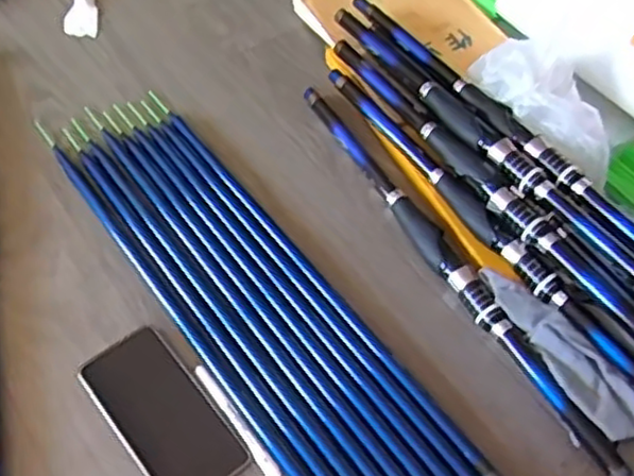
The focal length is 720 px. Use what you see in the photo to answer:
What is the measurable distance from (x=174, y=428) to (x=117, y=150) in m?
0.33

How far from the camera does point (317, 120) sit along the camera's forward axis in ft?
2.68

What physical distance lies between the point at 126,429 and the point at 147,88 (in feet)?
1.38

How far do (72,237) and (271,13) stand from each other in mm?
405

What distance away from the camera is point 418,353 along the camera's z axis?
0.65 meters

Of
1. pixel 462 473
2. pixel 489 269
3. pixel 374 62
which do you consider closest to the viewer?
pixel 462 473

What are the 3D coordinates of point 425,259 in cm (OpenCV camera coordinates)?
(10.8, 2.2, 70.9)

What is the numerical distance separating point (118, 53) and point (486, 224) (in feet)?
1.62

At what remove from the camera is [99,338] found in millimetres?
661

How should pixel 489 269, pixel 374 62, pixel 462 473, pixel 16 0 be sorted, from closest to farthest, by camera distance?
pixel 462 473 → pixel 489 269 → pixel 374 62 → pixel 16 0

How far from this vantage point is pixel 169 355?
2.105ft

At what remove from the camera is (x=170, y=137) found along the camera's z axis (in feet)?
2.61

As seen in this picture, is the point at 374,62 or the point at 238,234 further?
the point at 374,62

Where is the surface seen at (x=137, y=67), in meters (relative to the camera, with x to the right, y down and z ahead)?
(-0.212, -0.202, 0.871)

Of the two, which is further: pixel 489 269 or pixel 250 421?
pixel 489 269

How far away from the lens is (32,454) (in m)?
0.60

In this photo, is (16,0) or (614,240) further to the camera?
(16,0)

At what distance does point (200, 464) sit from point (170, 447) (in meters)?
0.03

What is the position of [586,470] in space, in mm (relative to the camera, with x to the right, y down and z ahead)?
(226, 194, 585)

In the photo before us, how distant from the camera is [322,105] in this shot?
2.706ft

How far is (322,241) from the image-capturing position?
0.73 meters

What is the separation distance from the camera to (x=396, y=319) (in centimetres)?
67.4

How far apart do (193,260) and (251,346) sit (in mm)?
110
